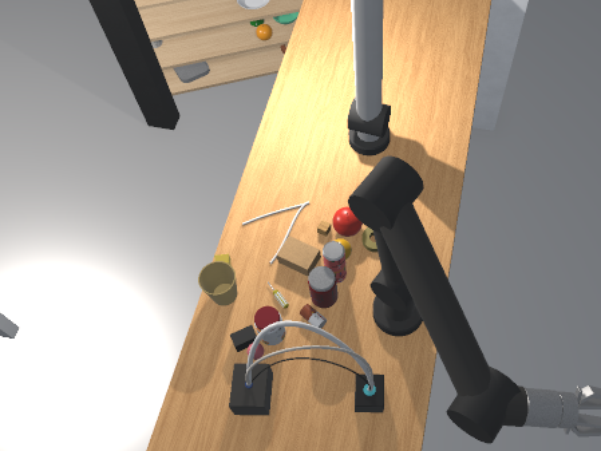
If you measured from the camera, would point (497,84) or the box at pixel (299,256) be closer? Reply in plain English. Answer: Out of point (497,84) and the box at pixel (299,256), closest to the camera is the box at pixel (299,256).
How far would I have to move to get from point (261,396) to the cup at pixel (218,283) in a straight line? Reply in plain English. Answer: Between point (261,396) and the cup at pixel (218,283), the distance is 1.1 ft.
depth from camera for the jar at pixel (267,319)
Reply in plain English. Answer: The camera's distance to the jar at pixel (267,319) comes out to 4.9 ft.
How much further from the lens than the cup at pixel (218,283) is point (308,79)? Reply in plain English. Answer: From the camera, point (308,79) is more distant than the cup at pixel (218,283) by 1.1 ft.
Looking at this photo, what's the depth of the can at pixel (335,260)? Reply in plain English. Answer: The can at pixel (335,260) appears at a camera distance of 5.0 ft.
quick check: point (143,54) or point (261,396) closer to cam? Reply in plain English. Answer: Between point (143,54) and point (261,396), the one that comes first in depth is point (261,396).
From where this photo was taken, how far away is point (582,407)? Reply in plain English. Answer: In this image, the depth of point (582,407) is roughly 3.8 ft.
